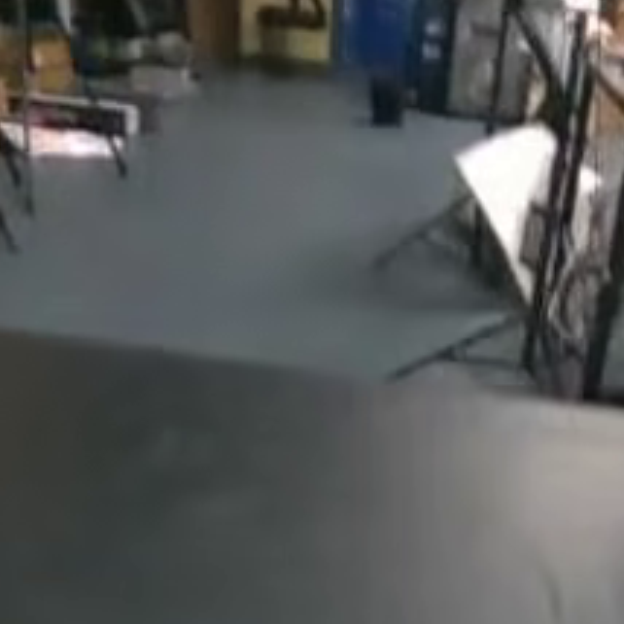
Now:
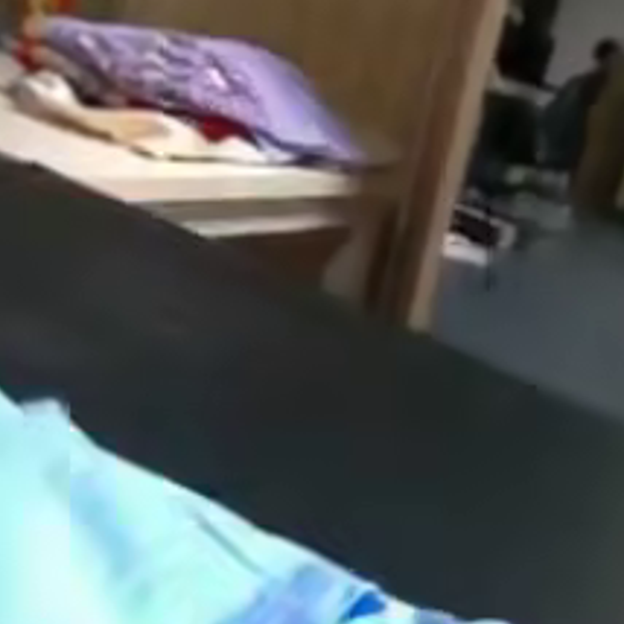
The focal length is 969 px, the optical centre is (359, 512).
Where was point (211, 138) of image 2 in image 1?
out of view
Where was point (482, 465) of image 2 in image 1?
out of view
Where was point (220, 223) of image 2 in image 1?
out of view
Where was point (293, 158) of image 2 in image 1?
out of view
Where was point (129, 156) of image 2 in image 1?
out of view
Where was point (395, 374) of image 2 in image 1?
out of view
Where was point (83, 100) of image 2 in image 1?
out of view
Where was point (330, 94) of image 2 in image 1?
out of view
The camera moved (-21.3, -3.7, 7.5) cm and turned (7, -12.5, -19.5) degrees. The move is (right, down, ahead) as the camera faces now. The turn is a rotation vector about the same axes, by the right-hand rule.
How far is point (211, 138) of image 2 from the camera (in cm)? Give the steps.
In image 1: out of view, so can't triangulate
Depth ~ 90.5 cm
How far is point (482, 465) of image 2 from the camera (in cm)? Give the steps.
In image 1: out of view, so can't triangulate
Depth ~ 42.3 cm
